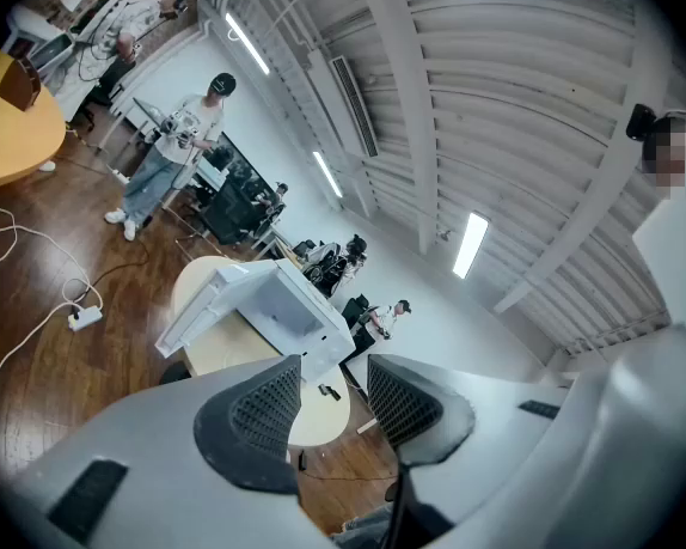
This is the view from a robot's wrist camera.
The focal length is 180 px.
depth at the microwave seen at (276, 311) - 0.82 metres
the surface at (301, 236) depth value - 4.79 metres
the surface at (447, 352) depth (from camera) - 2.59 metres
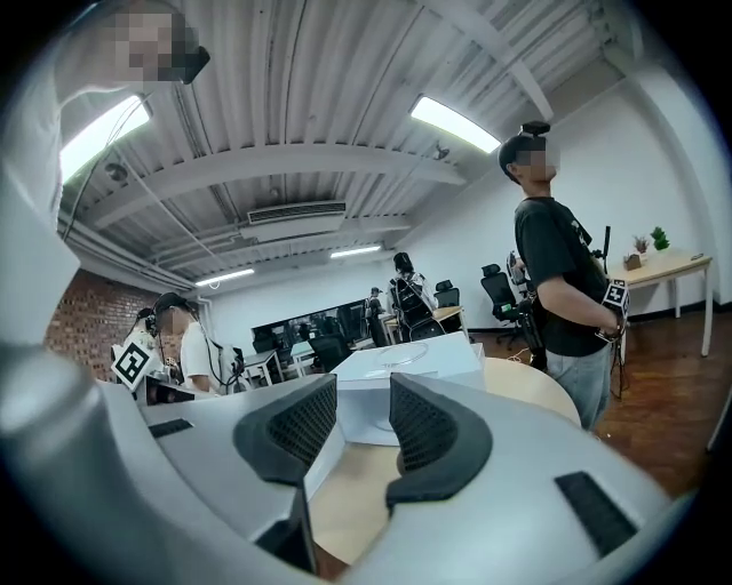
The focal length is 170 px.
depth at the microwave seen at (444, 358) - 0.41 metres
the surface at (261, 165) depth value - 1.32 metres
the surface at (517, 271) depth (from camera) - 1.68 metres
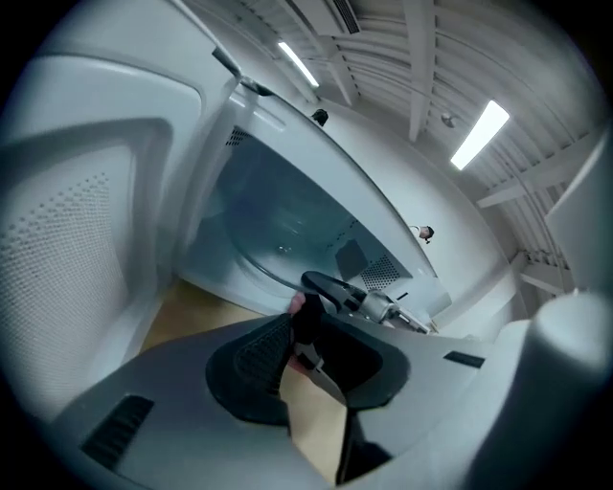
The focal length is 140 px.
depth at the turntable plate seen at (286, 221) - 0.42 metres
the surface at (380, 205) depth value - 0.12 metres
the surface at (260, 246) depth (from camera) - 0.30 metres
